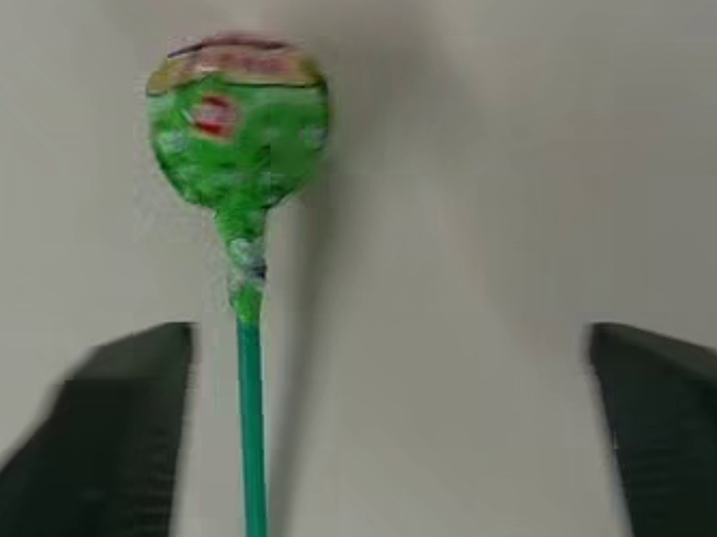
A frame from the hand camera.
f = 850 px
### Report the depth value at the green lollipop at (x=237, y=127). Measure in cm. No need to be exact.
~12 centimetres

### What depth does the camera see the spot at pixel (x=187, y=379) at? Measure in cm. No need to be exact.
~10 centimetres

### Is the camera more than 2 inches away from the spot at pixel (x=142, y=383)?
yes

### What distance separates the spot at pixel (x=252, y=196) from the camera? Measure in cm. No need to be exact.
~12 centimetres

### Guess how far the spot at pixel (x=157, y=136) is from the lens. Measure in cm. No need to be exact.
~12 centimetres

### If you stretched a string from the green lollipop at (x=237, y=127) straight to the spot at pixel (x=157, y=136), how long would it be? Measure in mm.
~12 millimetres

